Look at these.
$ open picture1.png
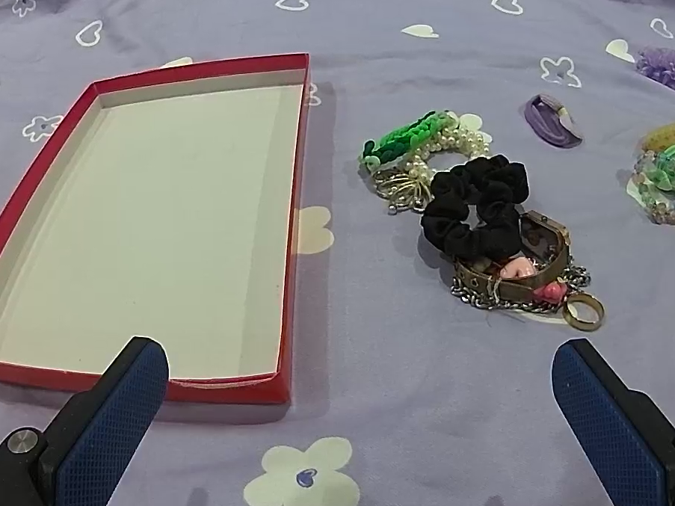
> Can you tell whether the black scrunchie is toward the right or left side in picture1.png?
Right
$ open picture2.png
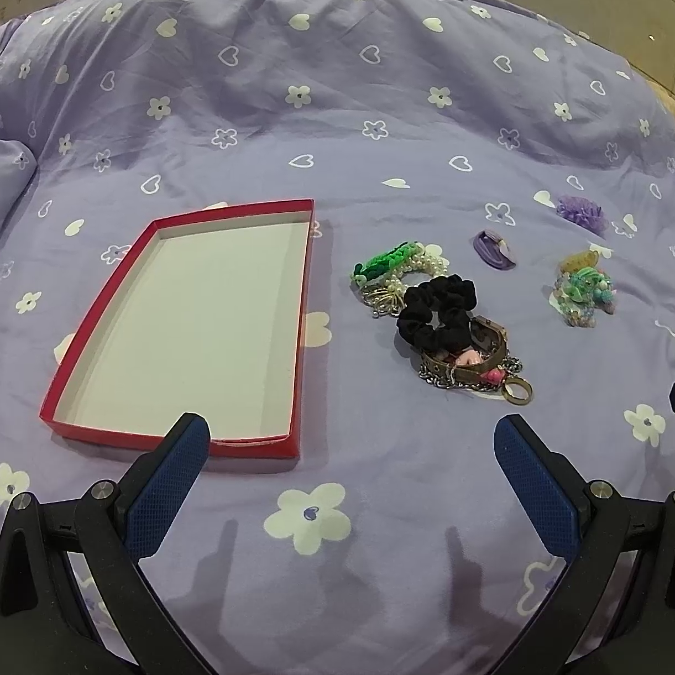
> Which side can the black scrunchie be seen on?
Right
